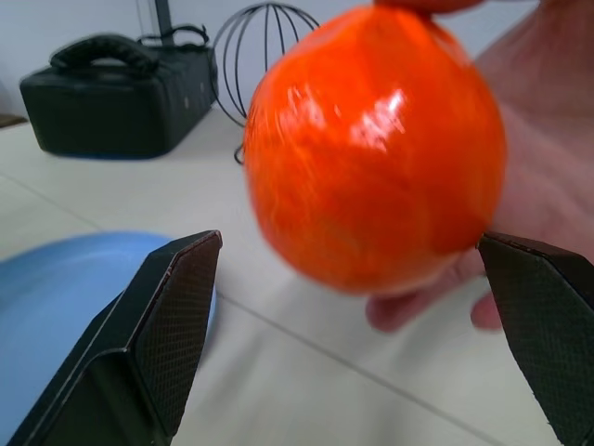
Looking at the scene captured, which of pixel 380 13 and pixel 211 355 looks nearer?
pixel 380 13

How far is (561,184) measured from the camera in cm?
11.5

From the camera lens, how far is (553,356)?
71 millimetres

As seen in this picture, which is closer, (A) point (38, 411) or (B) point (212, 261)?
(A) point (38, 411)

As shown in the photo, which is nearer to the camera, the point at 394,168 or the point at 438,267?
the point at 394,168

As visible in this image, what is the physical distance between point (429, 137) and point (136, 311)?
0.065 meters

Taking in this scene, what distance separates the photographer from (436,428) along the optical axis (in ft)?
0.702

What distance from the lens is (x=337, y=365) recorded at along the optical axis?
24.8 centimetres

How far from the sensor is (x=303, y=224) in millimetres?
84

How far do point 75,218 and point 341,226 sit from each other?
40.7cm

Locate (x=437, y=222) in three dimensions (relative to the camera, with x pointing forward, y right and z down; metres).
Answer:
(0.083, 0.033, 0.000)

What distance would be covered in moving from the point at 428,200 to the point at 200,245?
2.09 inches

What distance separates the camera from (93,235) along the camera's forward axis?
1.052 feet

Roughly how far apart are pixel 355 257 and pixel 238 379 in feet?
0.611

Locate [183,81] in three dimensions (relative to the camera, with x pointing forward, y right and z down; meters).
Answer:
(0.575, -0.172, -0.222)

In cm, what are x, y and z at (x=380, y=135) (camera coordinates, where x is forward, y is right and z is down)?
(7.2, 1.8, -1.7)

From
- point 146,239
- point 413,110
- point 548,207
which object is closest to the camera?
point 413,110

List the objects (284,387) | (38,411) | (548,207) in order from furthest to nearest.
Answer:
(284,387) → (548,207) → (38,411)

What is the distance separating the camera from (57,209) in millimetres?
417

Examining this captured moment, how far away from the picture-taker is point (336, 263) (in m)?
0.086

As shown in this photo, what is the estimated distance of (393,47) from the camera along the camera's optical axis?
0.079 metres

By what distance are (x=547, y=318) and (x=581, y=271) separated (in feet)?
0.036

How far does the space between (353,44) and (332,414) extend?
208 mm
